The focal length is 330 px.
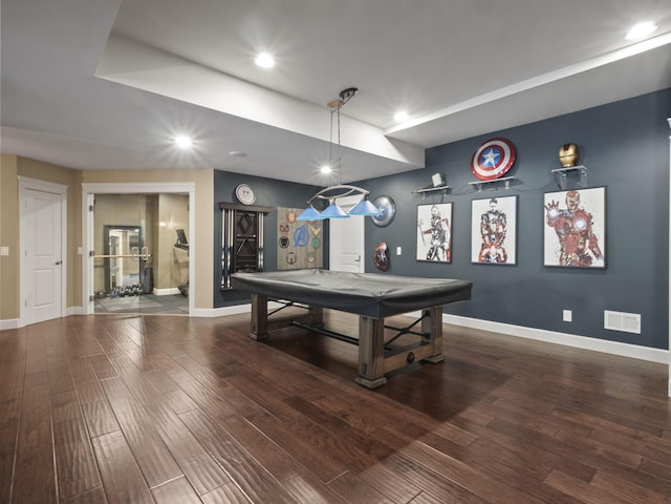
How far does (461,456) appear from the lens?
6.04ft

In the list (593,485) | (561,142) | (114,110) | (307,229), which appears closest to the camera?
(593,485)

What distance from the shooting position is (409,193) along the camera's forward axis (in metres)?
5.59

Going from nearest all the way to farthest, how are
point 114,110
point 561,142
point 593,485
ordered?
1. point 593,485
2. point 114,110
3. point 561,142

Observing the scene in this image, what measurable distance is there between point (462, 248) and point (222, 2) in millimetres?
4079

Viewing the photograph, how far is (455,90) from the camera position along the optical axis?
349 cm

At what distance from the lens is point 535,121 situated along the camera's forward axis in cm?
408

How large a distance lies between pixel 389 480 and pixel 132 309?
5969mm

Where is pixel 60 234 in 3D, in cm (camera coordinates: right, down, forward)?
(-445, -28, 533)

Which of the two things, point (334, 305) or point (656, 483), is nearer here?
point (656, 483)

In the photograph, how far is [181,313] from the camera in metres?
5.68

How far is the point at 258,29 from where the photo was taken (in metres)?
2.47

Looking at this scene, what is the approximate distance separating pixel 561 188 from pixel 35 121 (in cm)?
579

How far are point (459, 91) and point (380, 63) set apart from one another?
107cm

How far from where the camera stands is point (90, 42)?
210 cm

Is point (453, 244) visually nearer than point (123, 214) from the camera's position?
Yes

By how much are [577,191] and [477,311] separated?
1.94m

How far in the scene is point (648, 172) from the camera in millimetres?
3383

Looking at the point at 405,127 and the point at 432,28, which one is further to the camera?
the point at 405,127

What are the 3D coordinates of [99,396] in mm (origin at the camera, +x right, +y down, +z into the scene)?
(-1826, 1113, 2547)

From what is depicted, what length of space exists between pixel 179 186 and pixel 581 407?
19.0 feet

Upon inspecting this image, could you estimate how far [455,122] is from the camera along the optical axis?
13.5 feet

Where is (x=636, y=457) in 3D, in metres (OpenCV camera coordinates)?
(1.68, 1.14, 1.83)
